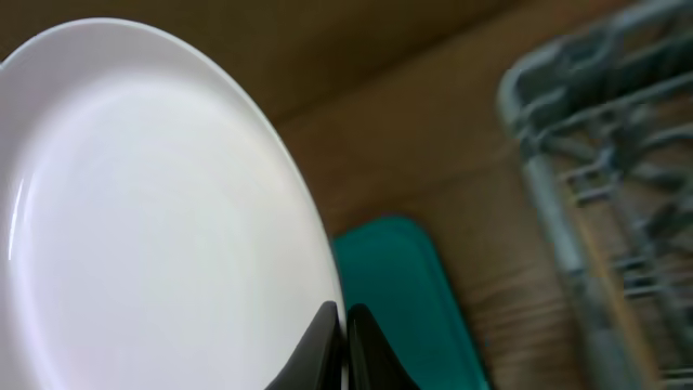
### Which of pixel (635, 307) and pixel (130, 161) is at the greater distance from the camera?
Pixel (635, 307)

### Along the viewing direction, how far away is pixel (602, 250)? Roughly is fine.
Roughly 24 cm

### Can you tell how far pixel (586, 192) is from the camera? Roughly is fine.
Roughly 25 cm

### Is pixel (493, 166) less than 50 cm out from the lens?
Yep

